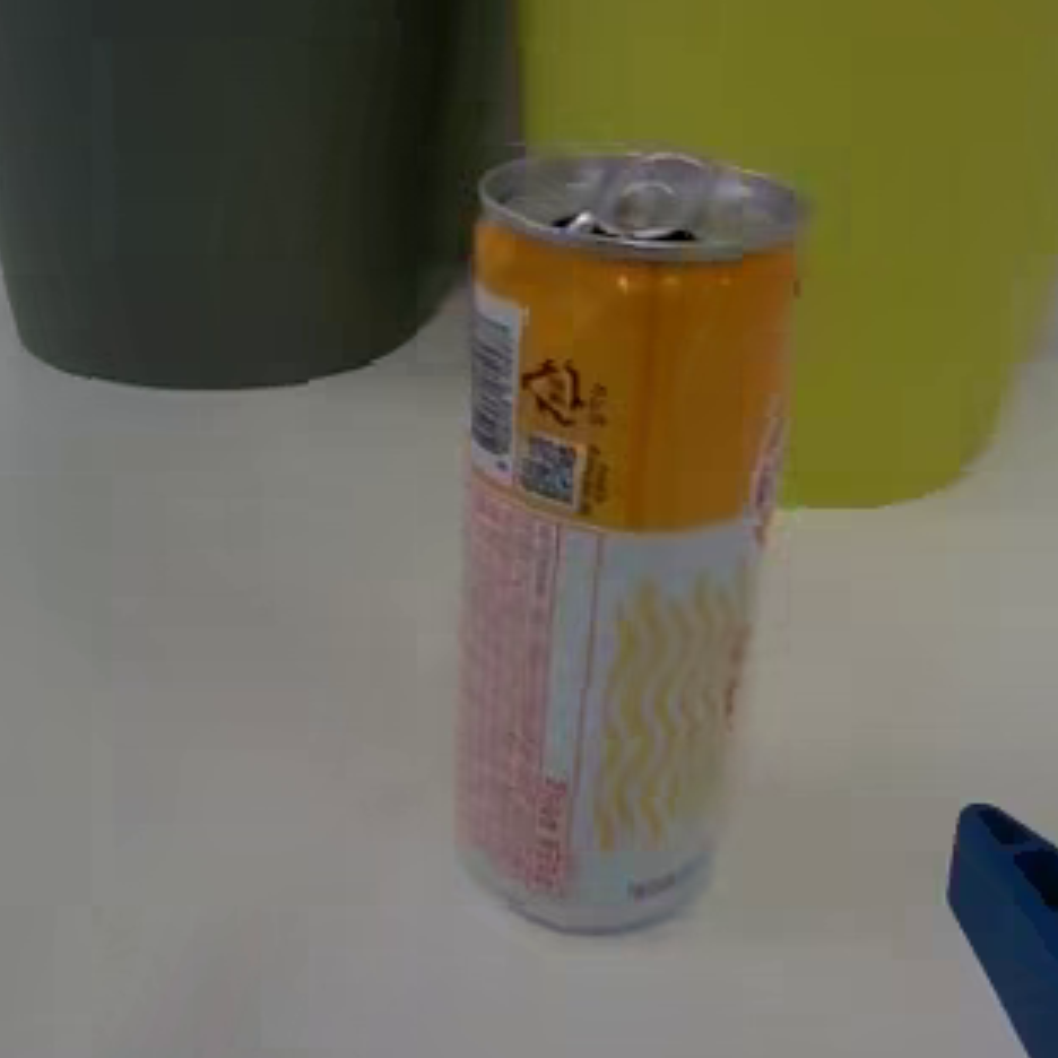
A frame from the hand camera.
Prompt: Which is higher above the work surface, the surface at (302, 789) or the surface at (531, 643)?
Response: The surface at (531, 643)

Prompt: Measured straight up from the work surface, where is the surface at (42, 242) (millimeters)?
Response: 50 millimeters

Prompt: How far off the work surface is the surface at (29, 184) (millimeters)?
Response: 69 millimeters

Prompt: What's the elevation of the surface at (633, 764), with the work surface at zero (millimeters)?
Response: 43 millimeters

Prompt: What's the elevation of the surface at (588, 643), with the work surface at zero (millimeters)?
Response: 67 millimeters

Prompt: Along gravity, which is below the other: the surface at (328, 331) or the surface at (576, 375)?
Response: The surface at (328, 331)

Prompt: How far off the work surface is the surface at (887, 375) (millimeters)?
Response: 44 millimeters

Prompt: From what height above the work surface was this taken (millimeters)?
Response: 188 millimeters

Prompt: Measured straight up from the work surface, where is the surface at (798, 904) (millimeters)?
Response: 0 millimeters

